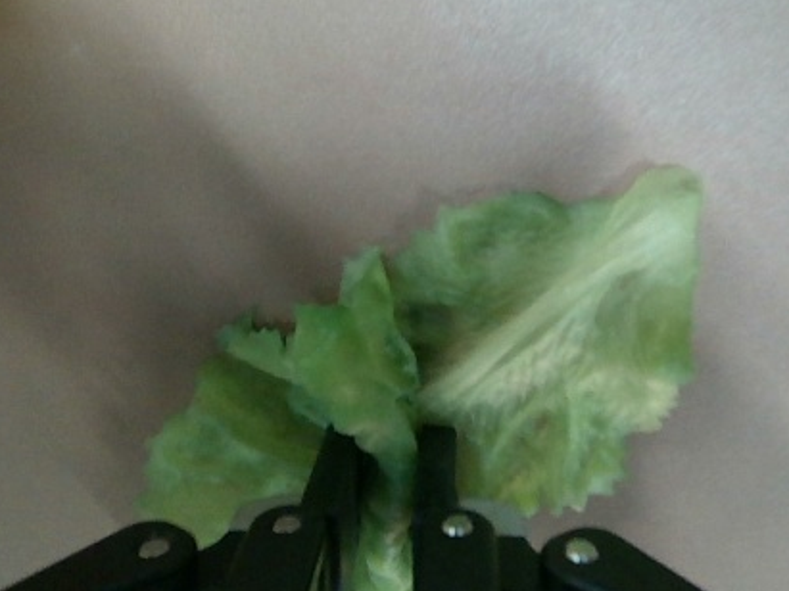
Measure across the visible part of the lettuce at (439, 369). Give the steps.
Actual size ~ 6.7 cm
Opposite edges: (351, 259), (551, 510)
Apparent size = sqrt((551 - 351)**2 + (510 - 259)**2) = 321 px
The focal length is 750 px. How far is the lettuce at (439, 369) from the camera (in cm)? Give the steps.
Distance = focal length * actual size / apparent size = 750 * 6.7 / 321 = 15.7 cm
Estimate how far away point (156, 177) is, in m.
0.162
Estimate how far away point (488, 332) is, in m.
0.151
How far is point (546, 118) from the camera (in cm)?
15.3
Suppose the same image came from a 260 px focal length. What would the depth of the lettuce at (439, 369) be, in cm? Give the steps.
Distance = focal length * actual size / apparent size = 260 * 6.7 / 321 = 5.4 cm
